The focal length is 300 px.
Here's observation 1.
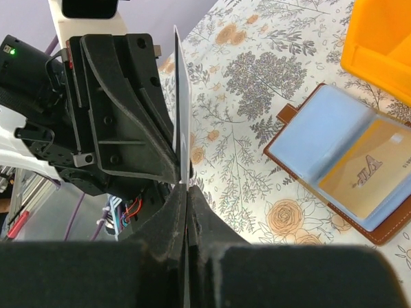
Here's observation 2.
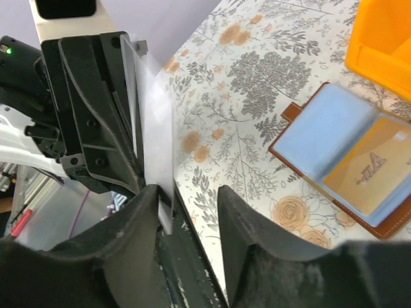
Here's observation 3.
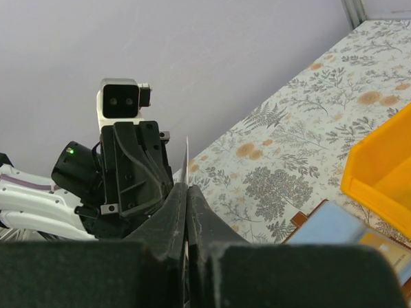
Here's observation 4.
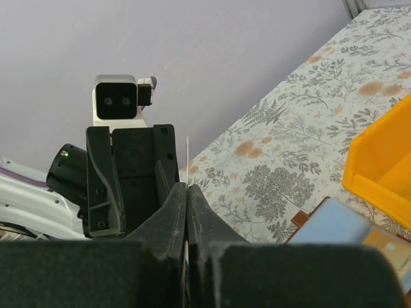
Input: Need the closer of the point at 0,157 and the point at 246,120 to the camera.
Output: point at 0,157
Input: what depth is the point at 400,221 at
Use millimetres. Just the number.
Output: 338
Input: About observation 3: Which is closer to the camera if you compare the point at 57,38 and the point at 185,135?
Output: point at 57,38
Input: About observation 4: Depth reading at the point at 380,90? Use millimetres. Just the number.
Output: 540
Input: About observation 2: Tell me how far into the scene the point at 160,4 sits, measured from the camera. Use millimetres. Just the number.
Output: 626
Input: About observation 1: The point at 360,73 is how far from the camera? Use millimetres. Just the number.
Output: 296
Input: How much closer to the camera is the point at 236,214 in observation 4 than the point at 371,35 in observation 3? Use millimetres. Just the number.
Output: 193
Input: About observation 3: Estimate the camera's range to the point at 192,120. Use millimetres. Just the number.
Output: 798
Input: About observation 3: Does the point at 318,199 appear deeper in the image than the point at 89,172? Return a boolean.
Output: true
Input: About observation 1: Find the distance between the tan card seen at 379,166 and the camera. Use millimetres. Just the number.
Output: 269
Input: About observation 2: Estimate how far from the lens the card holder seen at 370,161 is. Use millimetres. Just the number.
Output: 284
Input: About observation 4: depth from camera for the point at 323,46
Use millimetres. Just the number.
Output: 768
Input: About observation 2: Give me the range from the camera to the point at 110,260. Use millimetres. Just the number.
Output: 61
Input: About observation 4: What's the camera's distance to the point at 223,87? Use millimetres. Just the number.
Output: 777
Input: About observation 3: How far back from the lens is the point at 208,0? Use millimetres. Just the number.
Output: 697
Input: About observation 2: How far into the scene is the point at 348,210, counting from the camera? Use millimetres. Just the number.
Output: 281
